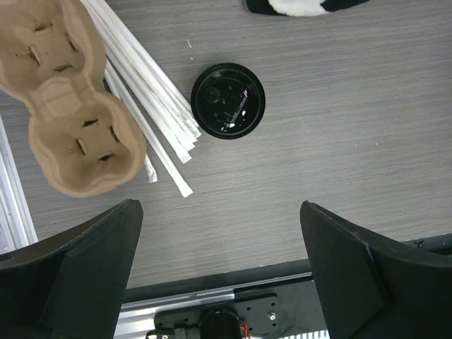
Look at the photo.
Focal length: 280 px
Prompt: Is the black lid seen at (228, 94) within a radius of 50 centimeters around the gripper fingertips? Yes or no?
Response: Yes

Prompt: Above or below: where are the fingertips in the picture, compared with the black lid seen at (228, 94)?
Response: Below

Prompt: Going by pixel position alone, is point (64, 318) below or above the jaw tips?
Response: Below

